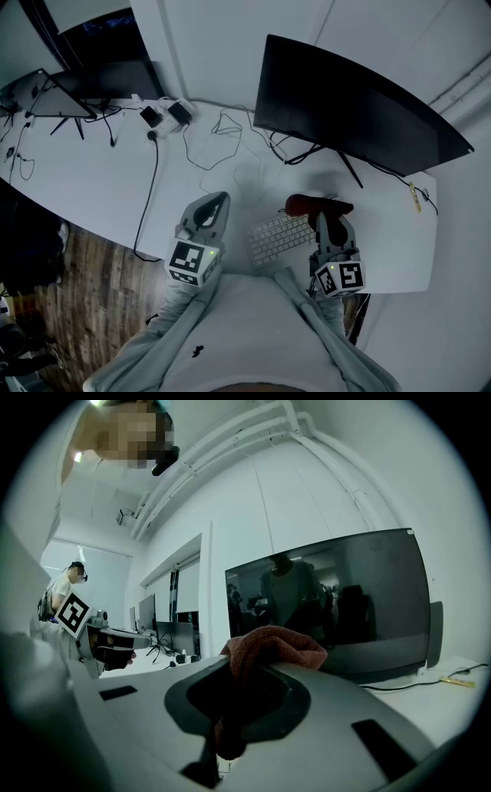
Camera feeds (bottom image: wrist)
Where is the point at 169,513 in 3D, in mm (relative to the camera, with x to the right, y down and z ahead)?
(-1324, -1531, 1616)

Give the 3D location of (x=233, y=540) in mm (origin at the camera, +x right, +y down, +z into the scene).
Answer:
(-66, -389, 743)

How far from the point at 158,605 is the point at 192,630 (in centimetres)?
130.9

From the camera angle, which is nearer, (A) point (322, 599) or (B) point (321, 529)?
(A) point (322, 599)

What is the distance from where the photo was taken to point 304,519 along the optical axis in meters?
0.52

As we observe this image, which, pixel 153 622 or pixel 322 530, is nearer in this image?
pixel 322 530

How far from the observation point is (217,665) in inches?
3.41

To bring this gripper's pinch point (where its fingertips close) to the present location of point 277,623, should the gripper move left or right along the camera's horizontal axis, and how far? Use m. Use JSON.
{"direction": "right", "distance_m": 0.104}

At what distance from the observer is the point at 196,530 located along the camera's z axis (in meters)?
0.96

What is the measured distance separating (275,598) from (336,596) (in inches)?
6.15

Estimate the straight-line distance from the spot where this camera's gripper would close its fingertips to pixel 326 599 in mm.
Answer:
255

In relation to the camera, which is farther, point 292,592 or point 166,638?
point 166,638

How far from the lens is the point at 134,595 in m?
1.89

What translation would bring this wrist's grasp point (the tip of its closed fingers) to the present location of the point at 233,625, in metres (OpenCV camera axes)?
(-0.027, 0.043, 0.296)

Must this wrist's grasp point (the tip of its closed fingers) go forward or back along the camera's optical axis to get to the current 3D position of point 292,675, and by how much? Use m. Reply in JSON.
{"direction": "back", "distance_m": 0.042}

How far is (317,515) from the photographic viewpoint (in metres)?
0.48

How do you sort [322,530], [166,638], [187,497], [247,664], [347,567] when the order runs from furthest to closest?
[187,497], [166,638], [322,530], [347,567], [247,664]

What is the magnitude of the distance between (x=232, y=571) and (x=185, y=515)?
58.10 inches

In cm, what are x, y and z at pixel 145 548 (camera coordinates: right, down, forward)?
(-220.9, -111.8, 204.7)

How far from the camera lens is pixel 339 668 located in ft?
0.70

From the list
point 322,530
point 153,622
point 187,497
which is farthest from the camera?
point 187,497

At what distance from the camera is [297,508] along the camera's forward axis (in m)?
0.53

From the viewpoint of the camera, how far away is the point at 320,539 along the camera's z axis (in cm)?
47.1

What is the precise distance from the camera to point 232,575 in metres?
0.41

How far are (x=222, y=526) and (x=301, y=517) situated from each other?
57.3 centimetres

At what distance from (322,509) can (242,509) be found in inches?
21.57

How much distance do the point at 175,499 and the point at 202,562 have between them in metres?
1.81
